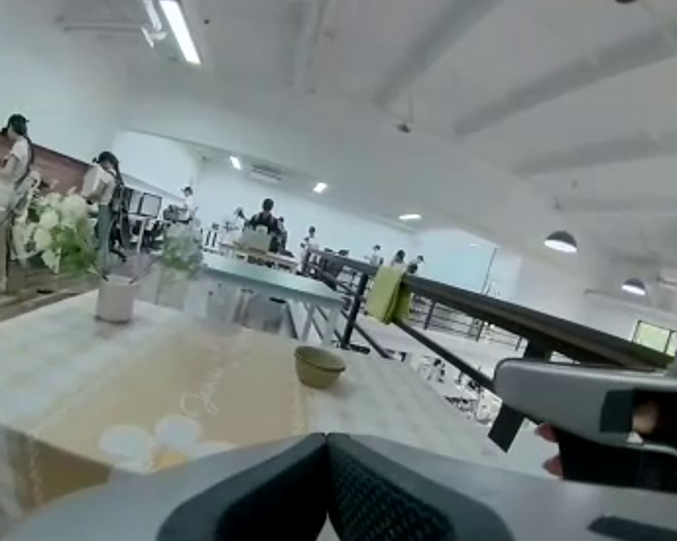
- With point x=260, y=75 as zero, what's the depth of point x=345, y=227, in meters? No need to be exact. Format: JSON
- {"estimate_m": 1.6}
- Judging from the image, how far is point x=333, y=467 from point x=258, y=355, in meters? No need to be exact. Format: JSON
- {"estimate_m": 0.6}
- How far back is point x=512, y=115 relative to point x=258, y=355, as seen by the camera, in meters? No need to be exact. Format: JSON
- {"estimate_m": 2.7}
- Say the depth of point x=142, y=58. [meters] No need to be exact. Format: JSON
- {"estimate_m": 3.3}
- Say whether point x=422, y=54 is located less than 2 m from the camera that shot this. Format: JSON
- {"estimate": false}
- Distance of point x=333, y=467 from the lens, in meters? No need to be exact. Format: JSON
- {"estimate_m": 0.1}
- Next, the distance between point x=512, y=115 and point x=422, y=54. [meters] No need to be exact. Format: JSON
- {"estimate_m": 1.4}
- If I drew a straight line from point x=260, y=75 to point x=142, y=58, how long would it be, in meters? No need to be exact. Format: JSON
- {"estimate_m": 1.7}
